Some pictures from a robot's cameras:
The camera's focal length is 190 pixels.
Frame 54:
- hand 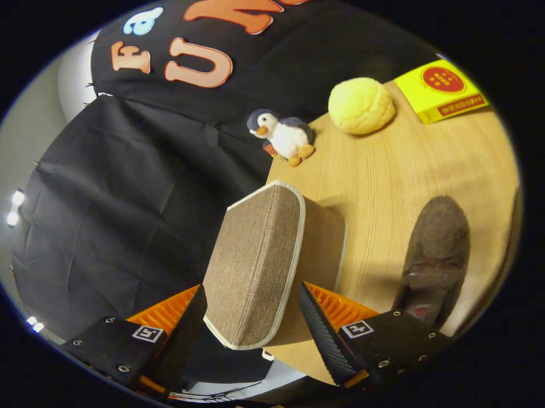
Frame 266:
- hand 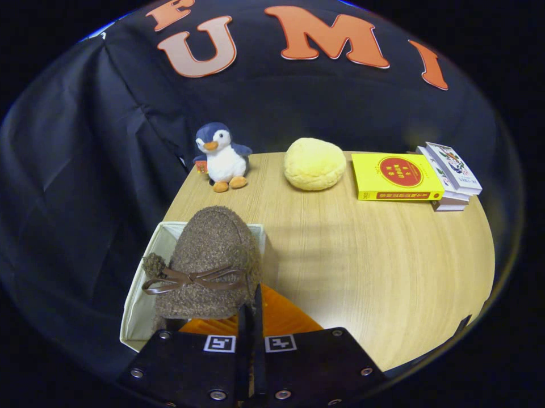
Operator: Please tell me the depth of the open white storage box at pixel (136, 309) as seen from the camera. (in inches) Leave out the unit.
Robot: 7.6
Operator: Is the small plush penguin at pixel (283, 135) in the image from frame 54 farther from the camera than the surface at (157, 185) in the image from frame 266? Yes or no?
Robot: no
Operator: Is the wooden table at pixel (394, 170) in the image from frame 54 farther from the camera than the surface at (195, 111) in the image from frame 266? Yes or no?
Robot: no
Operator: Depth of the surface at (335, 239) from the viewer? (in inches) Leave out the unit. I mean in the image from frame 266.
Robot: 15.8
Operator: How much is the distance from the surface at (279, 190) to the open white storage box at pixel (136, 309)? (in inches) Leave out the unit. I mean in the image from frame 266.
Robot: 18.9
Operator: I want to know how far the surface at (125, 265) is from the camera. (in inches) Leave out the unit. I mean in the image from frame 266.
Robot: 22.0
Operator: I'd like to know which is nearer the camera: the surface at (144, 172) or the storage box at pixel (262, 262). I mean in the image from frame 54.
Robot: storage box at pixel (262, 262)
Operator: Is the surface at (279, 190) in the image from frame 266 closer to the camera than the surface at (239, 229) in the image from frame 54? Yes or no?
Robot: no
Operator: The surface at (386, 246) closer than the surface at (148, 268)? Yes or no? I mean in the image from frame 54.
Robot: yes
